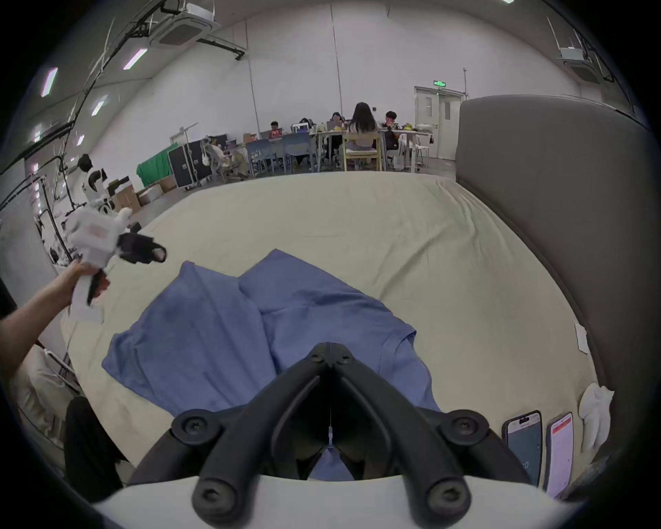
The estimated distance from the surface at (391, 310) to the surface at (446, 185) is 89 cm.
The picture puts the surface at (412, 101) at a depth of 388 cm.
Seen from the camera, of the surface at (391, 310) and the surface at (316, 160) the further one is the surface at (316, 160).
